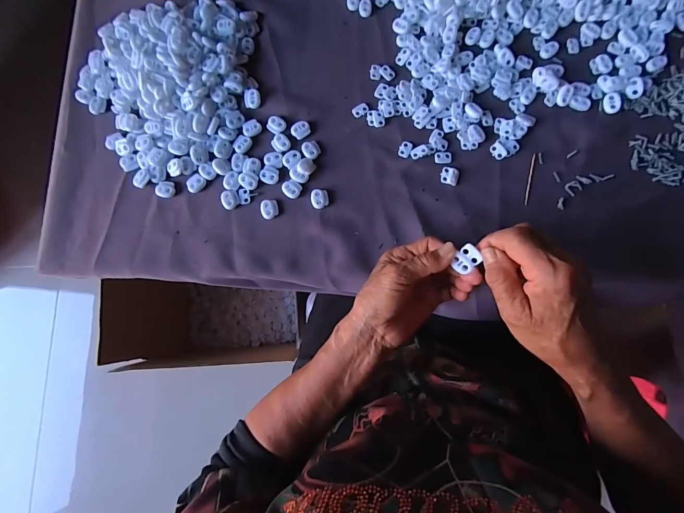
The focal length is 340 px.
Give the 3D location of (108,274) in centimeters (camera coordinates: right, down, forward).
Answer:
(-26.7, 2.1, 38.9)

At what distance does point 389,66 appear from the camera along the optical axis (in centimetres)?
40.4

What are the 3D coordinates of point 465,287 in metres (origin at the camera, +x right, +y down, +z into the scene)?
(0.109, 0.027, 0.300)

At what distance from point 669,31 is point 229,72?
19.86 inches

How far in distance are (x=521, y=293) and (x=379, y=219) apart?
0.170 metres

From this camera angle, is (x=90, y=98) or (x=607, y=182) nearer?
(x=607, y=182)

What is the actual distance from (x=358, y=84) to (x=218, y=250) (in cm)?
25.4

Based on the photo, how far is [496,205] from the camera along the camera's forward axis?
14.69 inches

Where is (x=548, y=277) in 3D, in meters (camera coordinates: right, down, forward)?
(0.143, 0.015, 0.235)

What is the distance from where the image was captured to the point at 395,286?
28.4cm

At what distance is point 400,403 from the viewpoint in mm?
306

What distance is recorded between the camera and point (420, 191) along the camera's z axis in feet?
1.246

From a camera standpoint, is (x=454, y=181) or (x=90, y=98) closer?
(x=454, y=181)

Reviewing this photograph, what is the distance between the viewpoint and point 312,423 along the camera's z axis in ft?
1.028

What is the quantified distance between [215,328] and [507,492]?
2.636ft

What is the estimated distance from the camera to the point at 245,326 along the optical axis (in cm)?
86.9

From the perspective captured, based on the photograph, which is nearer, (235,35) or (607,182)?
(607,182)

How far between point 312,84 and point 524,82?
244mm

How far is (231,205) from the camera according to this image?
0.390 m

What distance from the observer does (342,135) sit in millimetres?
395

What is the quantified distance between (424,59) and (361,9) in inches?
4.06
